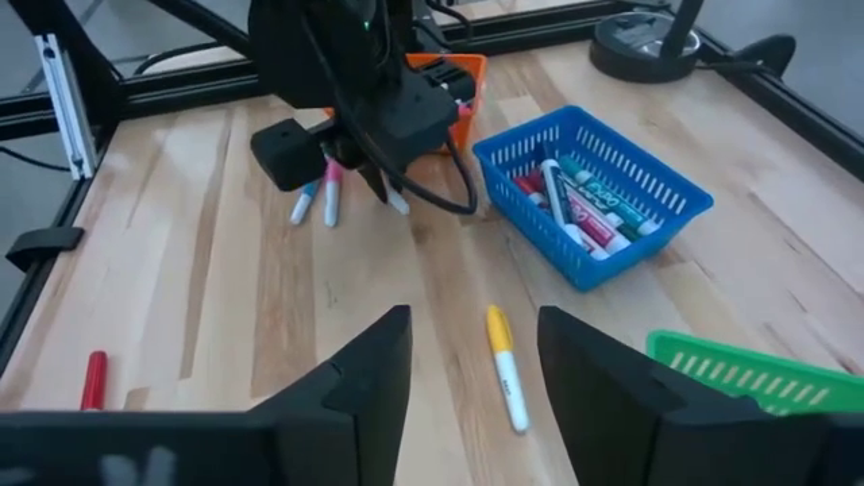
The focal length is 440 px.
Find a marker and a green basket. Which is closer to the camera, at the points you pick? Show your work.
Marker: pixel (496, 319), depth ~ 31.4 cm
Green basket: pixel (793, 386), depth ~ 23.6 cm
Comparison: 23.6 < 31.4
Closer: green basket
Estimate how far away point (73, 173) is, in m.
0.47
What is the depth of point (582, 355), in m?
0.08
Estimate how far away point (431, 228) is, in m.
0.39
